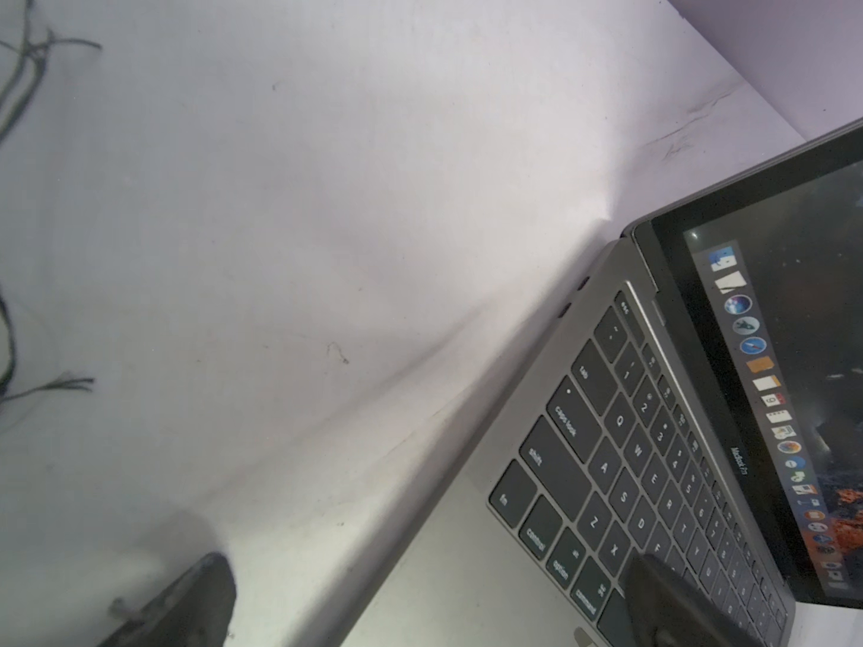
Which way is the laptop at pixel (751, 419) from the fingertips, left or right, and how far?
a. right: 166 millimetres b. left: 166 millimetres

a.

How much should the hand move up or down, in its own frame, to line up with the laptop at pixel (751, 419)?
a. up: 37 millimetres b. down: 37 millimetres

b.

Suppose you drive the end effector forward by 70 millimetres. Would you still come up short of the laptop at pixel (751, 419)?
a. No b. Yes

b.

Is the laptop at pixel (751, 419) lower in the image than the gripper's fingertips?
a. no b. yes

a.

